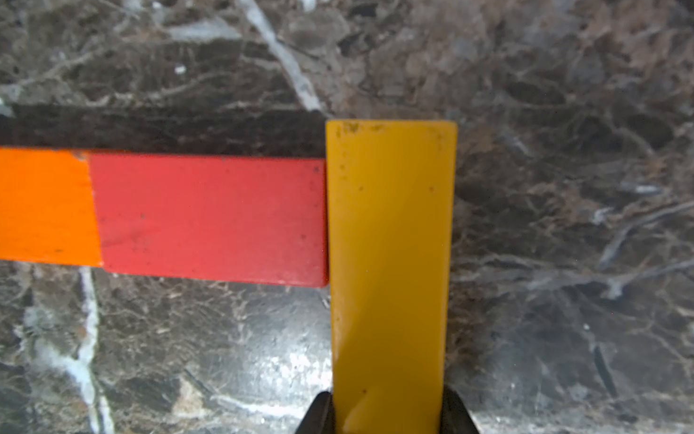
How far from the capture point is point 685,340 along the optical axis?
0.253 ft

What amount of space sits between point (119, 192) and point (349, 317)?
65 mm

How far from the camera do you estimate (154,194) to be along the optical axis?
86 millimetres

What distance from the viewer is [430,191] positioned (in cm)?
7.0

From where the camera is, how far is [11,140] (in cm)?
10.9

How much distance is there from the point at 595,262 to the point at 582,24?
0.056 metres

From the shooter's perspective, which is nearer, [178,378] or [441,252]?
[441,252]

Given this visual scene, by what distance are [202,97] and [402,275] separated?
0.233 feet

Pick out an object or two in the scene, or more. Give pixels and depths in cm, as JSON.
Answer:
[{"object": "yellow block", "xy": [391, 276], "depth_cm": 7.5}]

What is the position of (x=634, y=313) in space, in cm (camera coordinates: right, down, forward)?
(8.0, 2.5, 7.9)

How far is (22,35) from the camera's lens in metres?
0.101

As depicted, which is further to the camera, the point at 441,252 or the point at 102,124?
the point at 102,124

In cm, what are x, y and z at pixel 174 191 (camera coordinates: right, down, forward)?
(-4.2, -0.6, 8.4)

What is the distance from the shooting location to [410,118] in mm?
83

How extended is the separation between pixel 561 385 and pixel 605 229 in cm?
4.5

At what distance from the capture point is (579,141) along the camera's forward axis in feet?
0.245

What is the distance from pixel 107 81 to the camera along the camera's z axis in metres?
0.099
